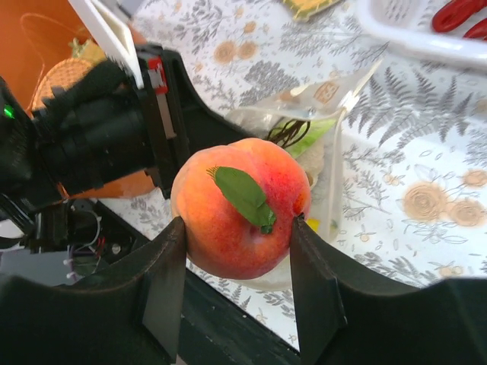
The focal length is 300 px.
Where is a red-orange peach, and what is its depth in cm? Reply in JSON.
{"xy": [240, 205], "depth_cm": 12.4}
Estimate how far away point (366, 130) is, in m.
0.377
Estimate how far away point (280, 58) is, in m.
0.443
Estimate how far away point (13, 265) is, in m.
0.679
